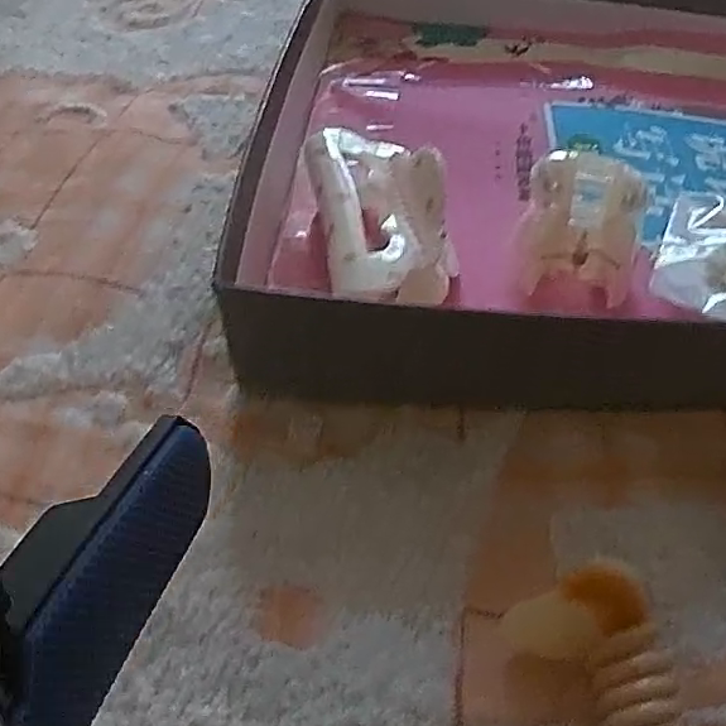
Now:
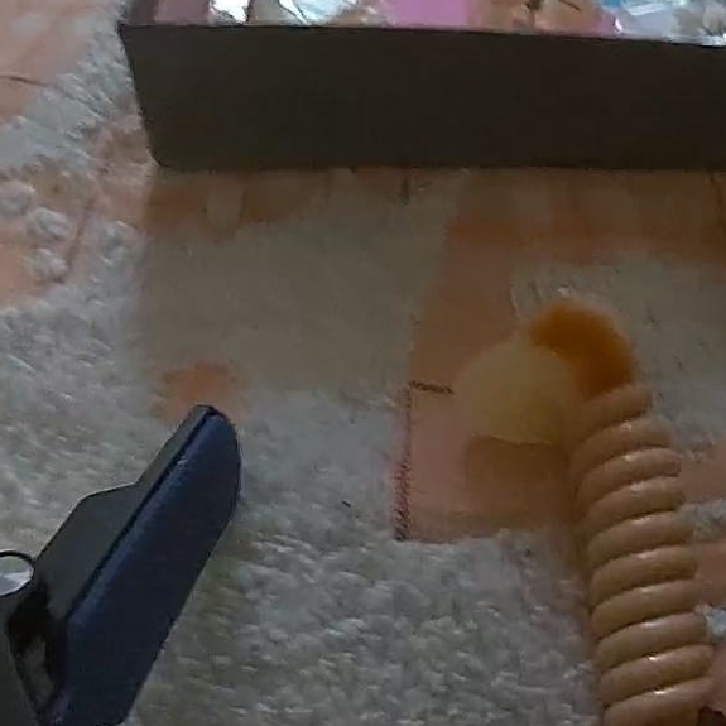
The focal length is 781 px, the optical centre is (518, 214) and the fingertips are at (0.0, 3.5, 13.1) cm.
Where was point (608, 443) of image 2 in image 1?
[622, 672]
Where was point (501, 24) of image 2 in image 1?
[549, 300]
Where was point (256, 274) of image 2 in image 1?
[334, 506]
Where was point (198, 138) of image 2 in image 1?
[281, 377]
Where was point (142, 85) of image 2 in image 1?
[232, 332]
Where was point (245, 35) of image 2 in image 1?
[325, 307]
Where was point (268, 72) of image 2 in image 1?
[343, 333]
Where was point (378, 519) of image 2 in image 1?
[438, 721]
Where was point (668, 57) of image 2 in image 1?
[693, 336]
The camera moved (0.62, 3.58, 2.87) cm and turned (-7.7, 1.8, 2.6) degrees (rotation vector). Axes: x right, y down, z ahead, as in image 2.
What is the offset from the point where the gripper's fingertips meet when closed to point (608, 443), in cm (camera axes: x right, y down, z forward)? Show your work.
Match in image 1: (622, 672)
Lens distortion: too large to triangulate
Estimated depth ≈ 12.2 cm
Right of the camera ≈ 1.5 cm
Down from the camera ≈ 3.7 cm
Offset = (right, down, depth) - fingertips = (1.5, 3.7, 12.2) - (0.0, 3.5, 13.1) = (1.5, 0.2, -0.9) cm
Is that point where the fingertips would close? yes
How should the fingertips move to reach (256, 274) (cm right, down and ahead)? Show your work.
Match in image 1: (334, 506)
Lens distortion: too large to triangulate
Estimated depth ≈ 15.2 cm
Right of the camera ≈ -5.3 cm
Down from the camera ≈ 1.2 cm
Offset = (right, down, depth) - fingertips = (-5.3, 1.2, 15.2) - (0.0, 3.5, 13.1) = (-5.3, -2.3, 2.1) cm
Is that point where the fingertips would close? no
